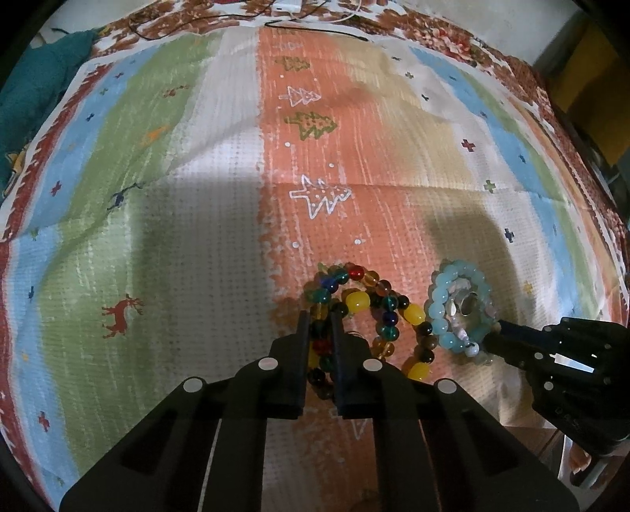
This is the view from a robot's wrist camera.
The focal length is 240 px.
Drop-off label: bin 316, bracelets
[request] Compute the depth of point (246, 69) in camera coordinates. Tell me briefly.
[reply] 20.7 cm from the camera.
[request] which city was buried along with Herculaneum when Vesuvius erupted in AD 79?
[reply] Pompeii was buried in that eruption.
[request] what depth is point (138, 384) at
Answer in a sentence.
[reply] Its depth is about 9.7 cm.
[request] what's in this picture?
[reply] A wrist or gripper camera view of black gripper jaws over a striped cloth with a few beaded loops on it, and another black gripper-like part at the right.
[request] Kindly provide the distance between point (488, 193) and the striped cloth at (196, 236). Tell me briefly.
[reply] 26.7 cm or so.
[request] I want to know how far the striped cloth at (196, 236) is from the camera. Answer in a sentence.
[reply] It's roughly 13.6 cm from the lens.
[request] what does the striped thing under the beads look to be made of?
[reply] Woven fabric
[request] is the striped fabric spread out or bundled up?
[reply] Spread out
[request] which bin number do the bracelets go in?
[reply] The bracelets go in bin 316.
